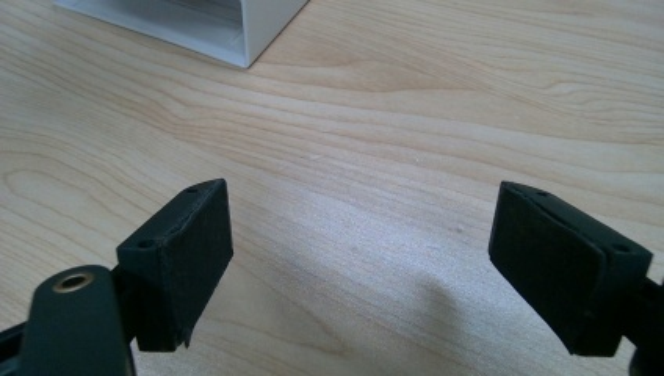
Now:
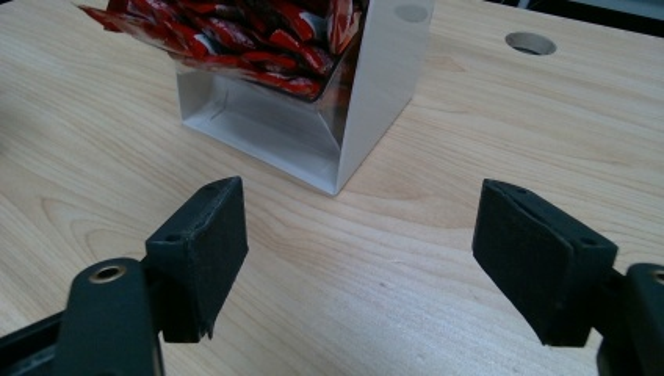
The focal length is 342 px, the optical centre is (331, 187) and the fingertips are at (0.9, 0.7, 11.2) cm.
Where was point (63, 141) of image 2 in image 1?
out of view
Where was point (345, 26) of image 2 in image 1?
out of view
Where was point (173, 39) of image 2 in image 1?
out of view
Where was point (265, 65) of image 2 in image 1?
out of view
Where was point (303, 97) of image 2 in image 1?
out of view
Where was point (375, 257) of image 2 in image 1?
[295, 129]
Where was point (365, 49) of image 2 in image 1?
out of view
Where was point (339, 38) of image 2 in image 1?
out of view
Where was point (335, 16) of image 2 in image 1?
out of view
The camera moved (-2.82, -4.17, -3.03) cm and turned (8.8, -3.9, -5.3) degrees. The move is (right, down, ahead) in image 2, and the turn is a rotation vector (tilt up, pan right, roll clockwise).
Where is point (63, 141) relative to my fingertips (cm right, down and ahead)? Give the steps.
In image 1: out of view, so can't triangulate
Estimated depth ≈ 24.5 cm
Right of the camera ≈ -19.4 cm
Down from the camera ≈ -3.3 cm
Offset = (right, down, depth) - fingertips = (-19.4, -3.3, 24.5) - (0.9, 0.7, 11.2) = (-20.3, -4.0, 13.3) cm
Would closing now pinch that exact spot? no
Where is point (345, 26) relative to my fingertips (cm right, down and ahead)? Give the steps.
In image 1: out of view, so can't triangulate
Estimated depth ≈ 14.1 cm
Right of the camera = (x - centre x) × depth / focal length = (345 - 331) × 14.1 / 342 = 0.6 cm
Down from the camera = (y - centre y) × depth / focal length = (26 - 187) × 14.1 / 342 = -6.6 cm
Offset = (right, down, depth) - fingertips = (0.6, -6.6, 14.1) - (0.9, 0.7, 11.2) = (-0.3, -7.3, 2.9) cm
Would closing now pinch that exact spot? no
